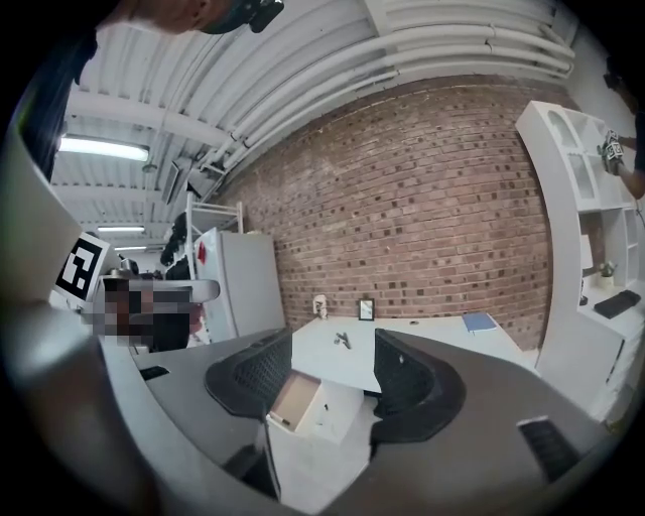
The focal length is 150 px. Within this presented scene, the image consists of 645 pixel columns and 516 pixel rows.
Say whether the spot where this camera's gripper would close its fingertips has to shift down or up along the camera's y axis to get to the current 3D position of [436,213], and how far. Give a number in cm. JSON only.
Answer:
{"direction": "up", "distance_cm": 31.7}

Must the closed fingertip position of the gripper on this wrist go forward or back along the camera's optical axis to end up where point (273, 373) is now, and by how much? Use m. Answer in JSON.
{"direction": "back", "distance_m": 0.032}

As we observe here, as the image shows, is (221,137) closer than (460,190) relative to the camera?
No

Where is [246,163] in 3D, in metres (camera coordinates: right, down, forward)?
(-1.084, -1.202, 1.633)

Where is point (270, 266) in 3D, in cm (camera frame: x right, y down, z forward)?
(-52.6, 8.2, 127.9)

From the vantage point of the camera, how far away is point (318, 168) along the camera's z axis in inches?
44.90

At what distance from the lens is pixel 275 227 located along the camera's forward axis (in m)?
1.40

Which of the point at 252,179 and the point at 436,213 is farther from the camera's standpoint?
the point at 252,179

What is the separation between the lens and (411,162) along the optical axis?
0.82 meters

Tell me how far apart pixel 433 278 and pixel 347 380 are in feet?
2.42

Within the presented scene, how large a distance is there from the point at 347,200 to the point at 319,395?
3.861 feet

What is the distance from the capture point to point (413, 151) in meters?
0.81

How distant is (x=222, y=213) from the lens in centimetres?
138.8

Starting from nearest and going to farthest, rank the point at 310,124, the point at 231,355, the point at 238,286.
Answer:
the point at 231,355 → the point at 238,286 → the point at 310,124

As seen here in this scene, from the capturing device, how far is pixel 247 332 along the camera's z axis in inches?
38.53

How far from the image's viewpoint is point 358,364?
22.20 inches

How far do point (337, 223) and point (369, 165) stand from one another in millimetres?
471

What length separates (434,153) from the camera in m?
0.74

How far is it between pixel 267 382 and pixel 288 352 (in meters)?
0.03

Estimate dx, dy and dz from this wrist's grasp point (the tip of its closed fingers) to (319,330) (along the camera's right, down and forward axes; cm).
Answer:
(-6.4, 42.3, 83.3)

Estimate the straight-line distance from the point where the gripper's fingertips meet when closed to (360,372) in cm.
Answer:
58.7

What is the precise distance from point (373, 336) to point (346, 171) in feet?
3.63

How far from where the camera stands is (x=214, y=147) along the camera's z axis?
1.28m

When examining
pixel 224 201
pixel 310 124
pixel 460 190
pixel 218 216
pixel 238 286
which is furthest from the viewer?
pixel 224 201

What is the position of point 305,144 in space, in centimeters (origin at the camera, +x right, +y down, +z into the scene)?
(-22.6, -102.2, 118.9)

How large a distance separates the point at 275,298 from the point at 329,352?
0.77 m

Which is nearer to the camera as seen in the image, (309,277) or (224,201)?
(309,277)
